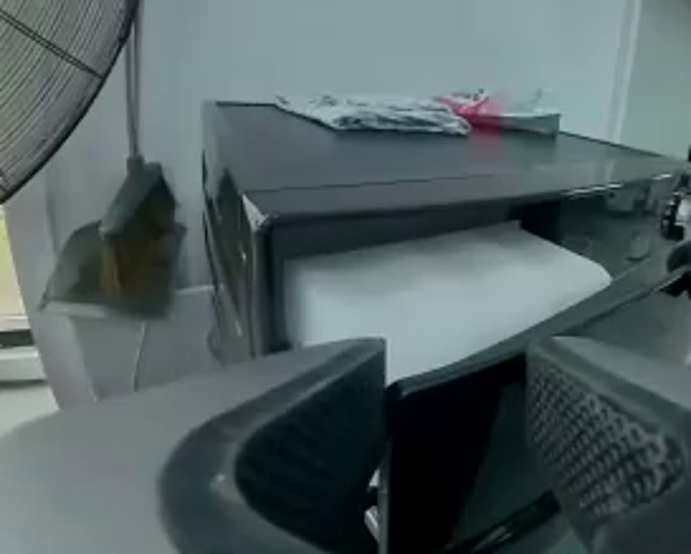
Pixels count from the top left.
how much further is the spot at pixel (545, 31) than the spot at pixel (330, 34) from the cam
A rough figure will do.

33 cm.

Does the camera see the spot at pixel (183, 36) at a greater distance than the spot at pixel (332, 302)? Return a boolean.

True

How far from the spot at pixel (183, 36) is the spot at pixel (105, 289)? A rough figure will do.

50 cm.

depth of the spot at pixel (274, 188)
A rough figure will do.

21 cm.

